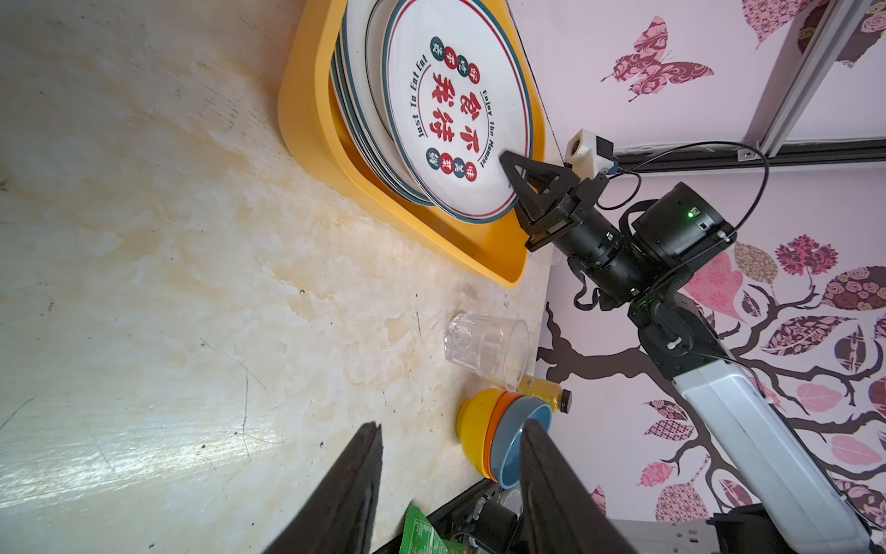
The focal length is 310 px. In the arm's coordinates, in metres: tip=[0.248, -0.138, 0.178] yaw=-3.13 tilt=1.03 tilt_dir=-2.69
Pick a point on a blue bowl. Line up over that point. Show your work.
Blue bowl: pixel (527, 408)
Where the gripper would land: (208, 339)
Gap right in the picture ≈ 0.310 m
Gap up in the picture ≈ -0.155 m
Picture right, in the arm's axes = (cos(yaw), sin(yaw)) = (cos(-3.13), sin(-3.13)) = (-1.000, -0.012)
Picture up, in the arm's axes = (-sin(yaw), cos(yaw)) = (0.012, -1.000)
Move = gap right · picture right + gap up · picture up = 0.310 · (-1.000, -0.012) + (-0.155) · (0.012, -1.000) = (-0.312, 0.151) m
New position = tip + move = (0.248, -0.138) + (-0.312, 0.151) = (-0.064, 0.013) m
Distance to move = √((-0.312)² + 0.151²) = 0.347 m
Lined up already (within 0.02 m)? 0.347 ≥ 0.02, so no
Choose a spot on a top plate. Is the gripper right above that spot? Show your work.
Top plate: pixel (453, 81)
Where the gripper would land: (208, 339)
Gap right in the picture ≈ 0.195 m
Gap up in the picture ≈ 0.198 m
Picture right, in the arm's axes = (cos(yaw), sin(yaw)) = (cos(-3.13), sin(-3.13)) = (-1.000, -0.012)
Picture up, in the arm's axes = (-sin(yaw), cos(yaw)) = (0.012, -1.000)
Move = gap right · picture right + gap up · picture up = 0.195 · (-1.000, -0.012) + 0.198 · (0.012, -1.000) = (-0.193, -0.200) m
New position = tip + move = (0.248, -0.138) + (-0.193, -0.200) = (0.055, -0.338) m
Distance to move = √((-0.193)² + (-0.200)²) = 0.278 m
Lined up (within 0.02 m)? 0.278 ≥ 0.02, so no
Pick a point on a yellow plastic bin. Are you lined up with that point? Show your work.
Yellow plastic bin: pixel (487, 249)
Where the gripper would land: (208, 339)
Gap right in the picture ≈ 0.346 m
Gap up in the picture ≈ 0.039 m
Picture right, in the arm's axes = (cos(yaw), sin(yaw)) = (cos(-3.13), sin(-3.13)) = (-1.000, -0.012)
Picture up, in the arm's axes = (-sin(yaw), cos(yaw)) = (0.012, -1.000)
Move = gap right · picture right + gap up · picture up = 0.346 · (-1.000, -0.012) + 0.039 · (0.012, -1.000) = (-0.346, -0.043) m
New position = tip + move = (0.248, -0.138) + (-0.346, -0.043) = (-0.098, -0.181) m
Distance to move = √((-0.346)² + (-0.043)²) = 0.349 m
Lined up (within 0.02 m)? 0.349 ≥ 0.02, so no
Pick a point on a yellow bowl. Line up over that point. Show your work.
Yellow bowl: pixel (475, 412)
Where the gripper would land: (208, 339)
Gap right in the picture ≈ 0.290 m
Gap up in the picture ≈ -0.170 m
Picture right, in the arm's axes = (cos(yaw), sin(yaw)) = (cos(-3.13), sin(-3.13)) = (-1.000, -0.012)
Picture up, in the arm's axes = (-sin(yaw), cos(yaw)) = (0.012, -1.000)
Move = gap right · picture right + gap up · picture up = 0.290 · (-1.000, -0.012) + (-0.170) · (0.012, -1.000) = (-0.292, 0.167) m
New position = tip + move = (0.248, -0.138) + (-0.292, 0.167) = (-0.044, 0.029) m
Distance to move = √((-0.292)² + 0.167²) = 0.336 m
Lined up already (within 0.02 m)? 0.336 ≥ 0.02, so no
